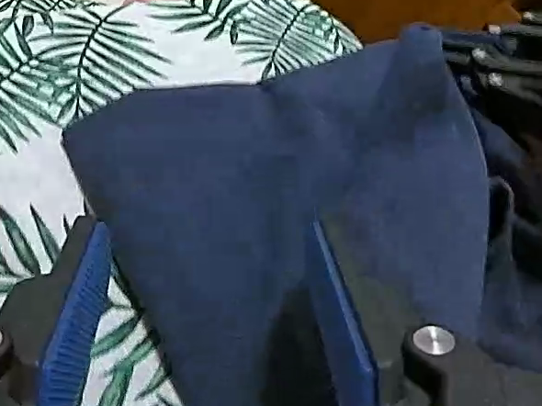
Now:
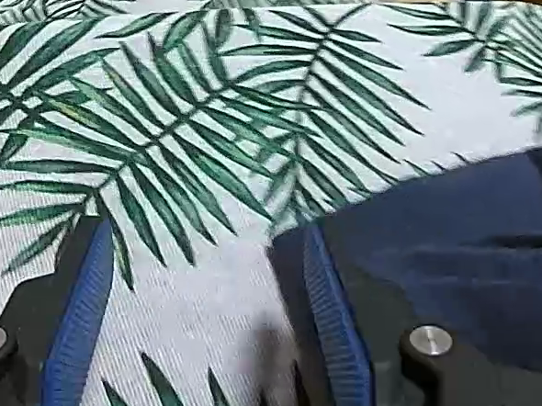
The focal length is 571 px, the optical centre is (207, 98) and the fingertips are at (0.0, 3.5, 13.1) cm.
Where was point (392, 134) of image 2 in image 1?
[142, 77]
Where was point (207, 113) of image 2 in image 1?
[19, 74]
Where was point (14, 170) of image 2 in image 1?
out of view
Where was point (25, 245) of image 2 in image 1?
out of view
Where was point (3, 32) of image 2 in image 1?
out of view
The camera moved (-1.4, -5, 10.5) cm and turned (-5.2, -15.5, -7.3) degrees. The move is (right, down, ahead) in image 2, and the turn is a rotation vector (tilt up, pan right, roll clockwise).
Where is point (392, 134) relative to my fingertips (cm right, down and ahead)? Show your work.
In image 1: (142, 77)
Lens distortion: small
Corrected for the turn = (142, 77) rotated by (5.2, 15.5, 7.3) degrees = (304, 26)
Disparity in y = 26 - 134 = -108 px
Pixels from centre = 26 - 98 = -72 px
Depth = (focal length * move down - pixels from centre * move ahead) / disparity = (571 * (-5) - (-72) * 10.5) / (-108) = (-2855 - (-756)) / (-108) = -2099 / (-108) = 19.4 cm
Right of the camera ~ 6.5 cm
Down from the camera ~ 1.3 cm
Offset = (right, down, depth) - fingertips = (6.5, 1.3, 19.4) - (0.0, 3.5, 13.1) = (6.5, -2.2, 6.3) cm
If I closed now, would that point be between the fingertips? no
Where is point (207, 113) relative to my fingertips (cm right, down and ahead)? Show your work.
In image 1: (19, 74)
Lens distortion: small
Corrected for the turn = (19, 74) rotated by (5.2, 15.5, 7.3) degrees = (186, 11)
Disparity in y = 11 - 113 = -102 px
Pixels from centre = 11 - 98 = -87 px
Depth = (focal length * move down - pixels from centre * move ahead) / disparity = (571 * (-5) - (-87) * 10.5) / (-102) = (-2855 - (-913.5)) / (-102) = -1941.5 / (-102) = 19.0 cm
Right of the camera = (x - centre x) * depth / focal length = (207 - 207) * 19.0 / 571 = 0.0 cm
Down from the camera = (y - centre y) * depth / focal length = (113 - 98) * 19.0 / 571 = 0.5 cm
Offset = (right, down, depth) - fingertips = (0.0, 0.5, 19.0) - (0.0, 3.5, 13.1) = (0.0, -3.0, 5.9) cm
If I closed now, would that point be between the fingertips? no
